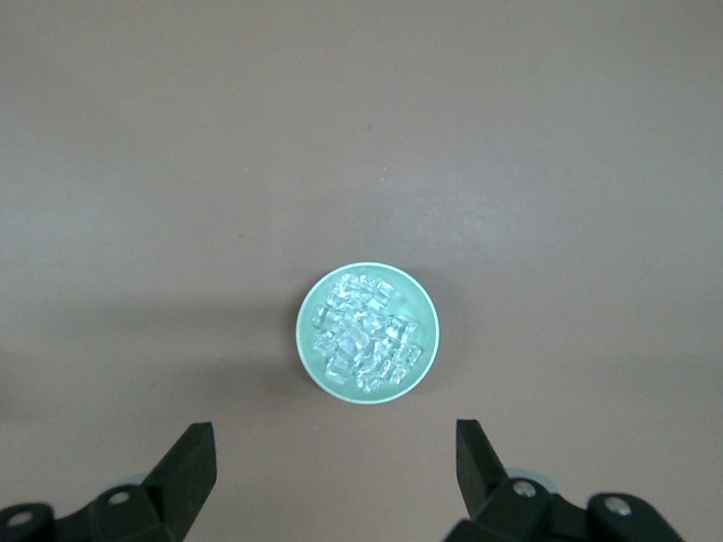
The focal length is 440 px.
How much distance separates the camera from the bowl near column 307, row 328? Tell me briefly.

Close to 43.0 cm.

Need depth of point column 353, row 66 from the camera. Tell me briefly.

Somewhere near 45.2 cm.

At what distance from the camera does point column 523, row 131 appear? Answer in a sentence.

It's 45.4 cm away.

